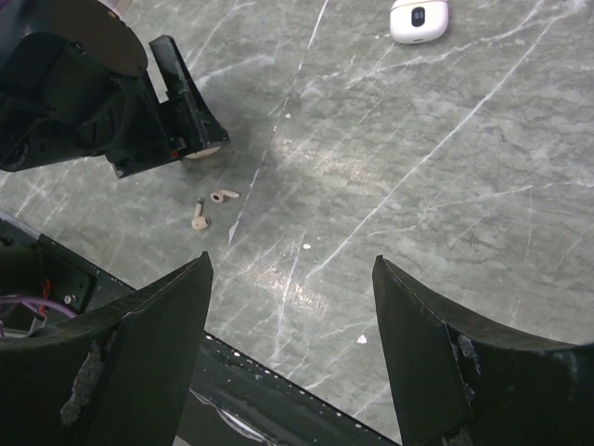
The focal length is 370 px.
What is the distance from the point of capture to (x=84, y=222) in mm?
474

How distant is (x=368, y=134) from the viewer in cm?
36.9

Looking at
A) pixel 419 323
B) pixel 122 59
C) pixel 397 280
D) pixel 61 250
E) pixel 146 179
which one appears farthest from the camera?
pixel 61 250

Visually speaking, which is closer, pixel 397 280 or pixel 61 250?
pixel 397 280

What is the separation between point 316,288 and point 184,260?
0.162m

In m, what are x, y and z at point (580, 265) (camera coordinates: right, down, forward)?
(0.234, 0.037, 0.305)

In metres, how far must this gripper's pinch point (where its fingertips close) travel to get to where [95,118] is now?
0.174

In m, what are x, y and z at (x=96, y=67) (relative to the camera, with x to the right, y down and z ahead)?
(-0.113, -0.084, 0.198)

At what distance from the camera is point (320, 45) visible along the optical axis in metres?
0.392

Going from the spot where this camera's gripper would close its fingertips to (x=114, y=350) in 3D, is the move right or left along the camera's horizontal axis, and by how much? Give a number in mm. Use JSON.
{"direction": "left", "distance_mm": 34}

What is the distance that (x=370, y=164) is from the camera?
1.200 feet

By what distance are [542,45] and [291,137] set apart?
24.8 centimetres

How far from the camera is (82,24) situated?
193 millimetres

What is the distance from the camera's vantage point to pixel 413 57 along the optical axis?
36.1cm

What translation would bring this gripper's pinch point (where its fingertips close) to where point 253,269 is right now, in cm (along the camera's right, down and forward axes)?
(-4.9, 3.4, 24.6)

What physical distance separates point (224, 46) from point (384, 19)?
0.186 metres

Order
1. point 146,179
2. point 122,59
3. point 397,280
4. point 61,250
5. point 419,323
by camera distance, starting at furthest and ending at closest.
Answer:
1. point 61,250
2. point 146,179
3. point 122,59
4. point 397,280
5. point 419,323

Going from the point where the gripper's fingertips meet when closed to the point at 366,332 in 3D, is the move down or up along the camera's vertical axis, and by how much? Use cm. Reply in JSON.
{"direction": "down", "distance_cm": 8.9}

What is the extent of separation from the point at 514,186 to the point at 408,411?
0.950 ft

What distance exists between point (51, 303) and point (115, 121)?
0.313 m

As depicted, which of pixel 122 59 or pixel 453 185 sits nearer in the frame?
pixel 122 59

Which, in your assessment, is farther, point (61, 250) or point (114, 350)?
point (61, 250)

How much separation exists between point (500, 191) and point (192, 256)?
32.7 cm

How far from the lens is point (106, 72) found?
0.661ft

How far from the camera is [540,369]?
46mm

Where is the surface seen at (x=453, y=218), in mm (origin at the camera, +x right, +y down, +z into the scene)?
(139, -2, 338)

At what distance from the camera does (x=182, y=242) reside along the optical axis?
0.426m
